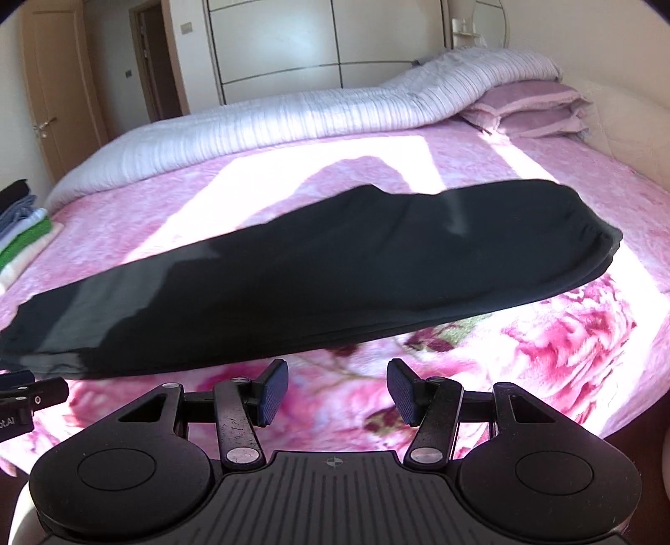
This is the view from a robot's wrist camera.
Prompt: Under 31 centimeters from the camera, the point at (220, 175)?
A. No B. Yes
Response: A

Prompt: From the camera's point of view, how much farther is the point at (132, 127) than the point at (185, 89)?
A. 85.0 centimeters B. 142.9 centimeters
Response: A

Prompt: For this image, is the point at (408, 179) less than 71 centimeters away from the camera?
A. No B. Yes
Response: B

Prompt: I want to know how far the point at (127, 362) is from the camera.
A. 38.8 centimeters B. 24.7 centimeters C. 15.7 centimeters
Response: B

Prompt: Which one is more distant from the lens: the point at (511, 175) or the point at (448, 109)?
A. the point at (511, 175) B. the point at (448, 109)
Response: B

